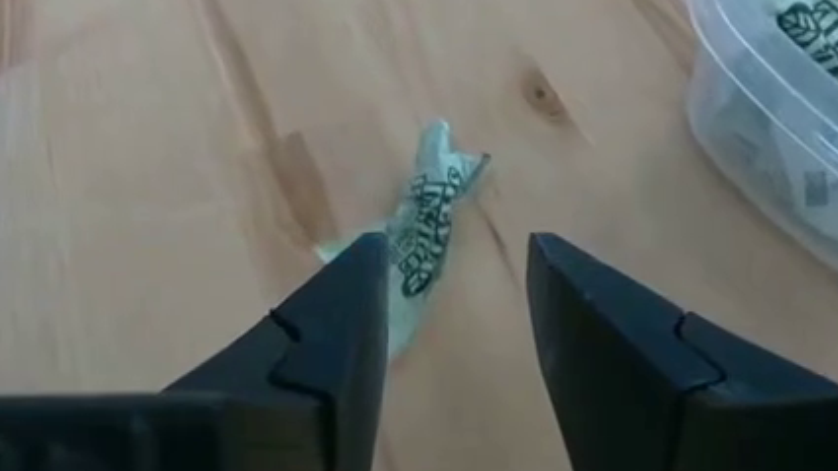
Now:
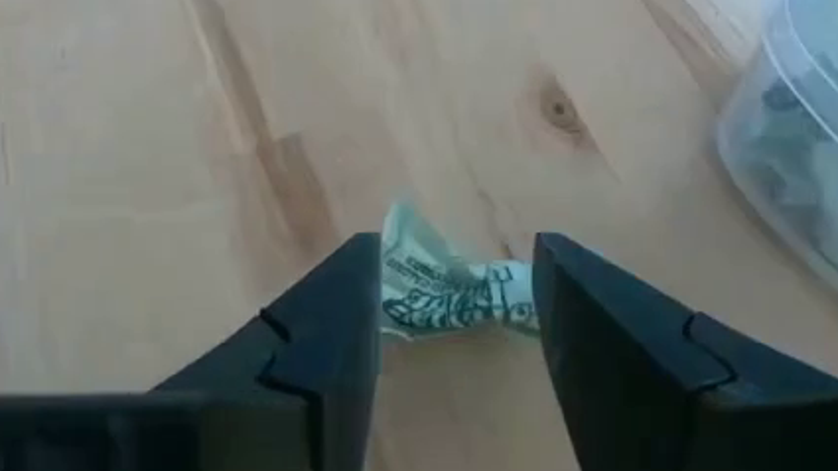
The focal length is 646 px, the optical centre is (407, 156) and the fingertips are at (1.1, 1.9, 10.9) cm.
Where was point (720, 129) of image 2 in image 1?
[690, 100]
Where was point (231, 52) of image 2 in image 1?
[240, 61]
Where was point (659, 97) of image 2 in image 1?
[637, 76]
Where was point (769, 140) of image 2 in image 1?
[735, 108]
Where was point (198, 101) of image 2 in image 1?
[212, 108]
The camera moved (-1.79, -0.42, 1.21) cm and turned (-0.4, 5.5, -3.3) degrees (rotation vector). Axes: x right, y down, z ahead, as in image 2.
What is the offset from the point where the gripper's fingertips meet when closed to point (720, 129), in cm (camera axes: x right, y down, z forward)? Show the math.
Same point in image 1: (690, 100)
Lens distortion: small
Corrected for the turn = (690, 100) rotated by (0.4, -5.5, 3.3) degrees = (622, 112)
Shift in x = 622 - 720 = -98 px
Pixels from centre = 622 - 407 = 215 px
Depth = (focal length * move right - pixels from centre * move ahead) / shift = (646 * (-1.79) - 215 * 1.21) / (-98) = (-1156.34 - 260.15) / (-98) = -1416.49 / (-98) = 14.5 cm
Right of the camera = (x - centre x) * depth / focal length = (720 - 407) * 14.5 / 646 = 7.0 cm
Down from the camera = (y - centre y) * depth / focal length = (129 - 156) * 14.5 / 646 = -0.6 cm
Offset = (right, down, depth) - fingertips = (7.0, -0.6, 14.5) - (1.1, 1.9, 10.9) = (5.9, -2.5, 3.6) cm
Between the fingers? no
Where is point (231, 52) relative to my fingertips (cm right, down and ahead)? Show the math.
Same point in image 1: (240, 61)
Lens distortion: small
Corrected for the turn = (240, 61) rotated by (0.4, -5.5, 3.3) degrees = (178, 42)
Shift in x = 178 - 231 = -53 px
Pixels from centre = 178 - 407 = -229 px
Depth = (focal length * move right - pixels from centre * move ahead) / shift = (646 * (-1.79) - (-229) * 1.21) / (-53) = (-1156.34 - (-277.09)) / (-53) = -879.25 / (-53) = 16.6 cm
Right of the camera = (x - centre x) * depth / focal length = (231 - 407) * 16.6 / 646 = -4.5 cm
Down from the camera = (y - centre y) * depth / focal length = (52 - 156) * 16.6 / 646 = -2.7 cm
Offset = (right, down, depth) - fingertips = (-4.5, -2.7, 16.6) - (1.1, 1.9, 10.9) = (-5.6, -4.6, 5.7) cm
Between the fingers? no
